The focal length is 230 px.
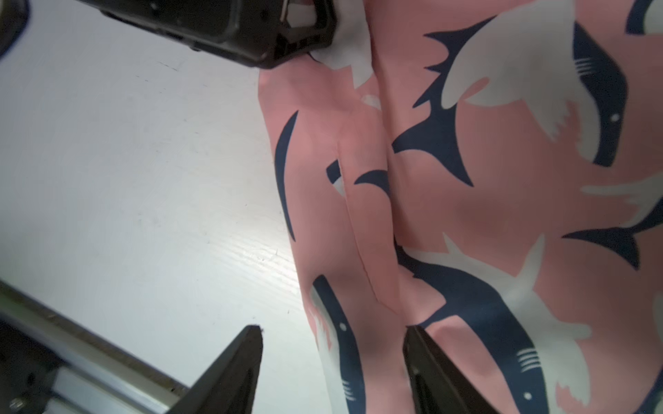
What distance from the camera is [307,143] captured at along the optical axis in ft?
0.426

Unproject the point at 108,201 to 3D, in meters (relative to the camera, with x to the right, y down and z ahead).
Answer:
(-0.181, -0.003, 0.189)

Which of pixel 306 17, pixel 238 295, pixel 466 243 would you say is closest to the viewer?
pixel 306 17

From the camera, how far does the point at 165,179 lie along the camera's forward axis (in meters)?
0.181

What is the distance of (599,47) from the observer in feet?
0.417

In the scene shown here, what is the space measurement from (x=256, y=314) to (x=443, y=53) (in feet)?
0.686

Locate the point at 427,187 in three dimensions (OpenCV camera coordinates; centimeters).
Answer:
(6.1, -1.1, 14.7)

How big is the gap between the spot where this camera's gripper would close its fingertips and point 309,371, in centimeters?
10.5

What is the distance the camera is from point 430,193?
5.79 inches

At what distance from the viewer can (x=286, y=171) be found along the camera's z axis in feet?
0.437

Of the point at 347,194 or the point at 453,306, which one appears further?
the point at 453,306

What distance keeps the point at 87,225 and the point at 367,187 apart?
23.5 cm

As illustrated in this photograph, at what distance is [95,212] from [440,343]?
280 mm

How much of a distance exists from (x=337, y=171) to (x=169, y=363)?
8.21 inches

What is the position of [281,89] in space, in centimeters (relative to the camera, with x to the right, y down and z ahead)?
(-2.9, -6.3, 13.6)

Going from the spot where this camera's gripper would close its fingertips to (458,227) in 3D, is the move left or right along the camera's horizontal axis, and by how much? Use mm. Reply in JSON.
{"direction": "right", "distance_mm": 80}

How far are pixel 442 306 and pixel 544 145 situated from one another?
109mm

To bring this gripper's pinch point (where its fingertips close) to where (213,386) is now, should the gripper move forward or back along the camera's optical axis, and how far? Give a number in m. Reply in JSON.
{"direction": "back", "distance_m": 0.033}

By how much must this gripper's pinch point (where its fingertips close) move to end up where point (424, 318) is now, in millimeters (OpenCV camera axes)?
(60, 18, 55)

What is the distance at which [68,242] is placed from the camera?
19.8 centimetres

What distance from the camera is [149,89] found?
0.176 metres

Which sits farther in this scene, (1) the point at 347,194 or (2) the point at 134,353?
(2) the point at 134,353

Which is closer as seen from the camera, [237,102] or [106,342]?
[237,102]

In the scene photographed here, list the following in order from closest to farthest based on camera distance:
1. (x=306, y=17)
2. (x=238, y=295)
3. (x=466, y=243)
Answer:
(x=306, y=17) < (x=466, y=243) < (x=238, y=295)

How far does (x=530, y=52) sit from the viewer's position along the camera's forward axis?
5.25 inches

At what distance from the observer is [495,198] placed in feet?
0.466

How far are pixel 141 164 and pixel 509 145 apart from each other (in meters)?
0.260
